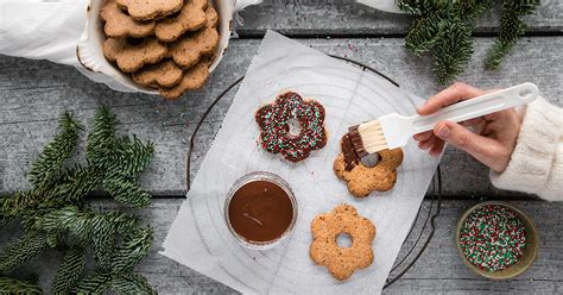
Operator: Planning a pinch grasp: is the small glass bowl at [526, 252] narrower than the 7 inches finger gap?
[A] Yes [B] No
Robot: A
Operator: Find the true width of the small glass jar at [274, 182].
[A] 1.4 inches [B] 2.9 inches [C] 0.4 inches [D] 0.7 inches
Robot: B
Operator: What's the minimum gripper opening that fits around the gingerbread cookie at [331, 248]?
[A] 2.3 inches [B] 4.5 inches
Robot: A
